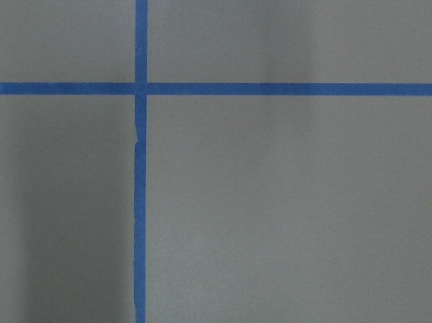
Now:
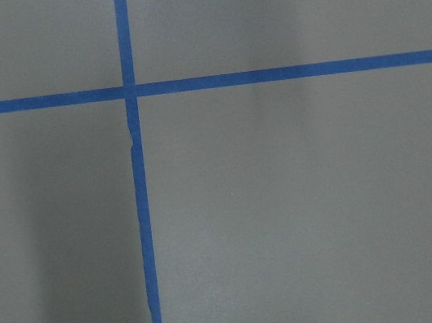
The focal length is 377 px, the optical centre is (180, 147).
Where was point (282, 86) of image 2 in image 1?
[289, 101]
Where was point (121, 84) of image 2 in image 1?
[132, 80]
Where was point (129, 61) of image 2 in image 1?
[143, 59]
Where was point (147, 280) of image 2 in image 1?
[135, 276]
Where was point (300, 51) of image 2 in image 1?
[311, 70]
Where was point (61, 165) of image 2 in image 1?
[63, 153]
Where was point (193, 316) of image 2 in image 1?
[176, 316]
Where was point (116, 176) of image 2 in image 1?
[117, 170]
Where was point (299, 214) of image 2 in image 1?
[291, 228]
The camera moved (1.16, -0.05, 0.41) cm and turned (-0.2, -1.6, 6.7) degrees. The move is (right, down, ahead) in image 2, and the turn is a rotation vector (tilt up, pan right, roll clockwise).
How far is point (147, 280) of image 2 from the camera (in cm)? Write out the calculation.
In image 1: (135, 276)
Lens distortion: small
With the camera's turn undone = (135, 276) rotated by (0.2, 1.6, -6.7) degrees = (161, 278)
Disparity in x = 161 − 147 = 14 px
Pixels from centre = 161 − 180 = -19 px
Depth = (focal length × move right − pixels from centre × move ahead) / disparity = (377 × 1.16 − (-19) × 0.41) / 14 = (437.32 − (-7.79)) / 14 = 445.11 / 14 = 31.8 cm
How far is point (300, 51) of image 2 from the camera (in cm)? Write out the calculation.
In image 1: (311, 70)
Lens distortion: small
With the camera's turn undone = (311, 70) rotated by (0.2, 1.6, -6.7) degrees = (313, 52)
Disparity in x = 313 − 300 = 13 px
Pixels from centre = 313 − 180 = 133 px
Depth = (focal length × move right − pixels from centre × move ahead) / disparity = (377 × 1.16 − 133 × 0.41) / 13 = (437.32 − 54.53) / 13 = 382.79 / 13 = 29.4 cm
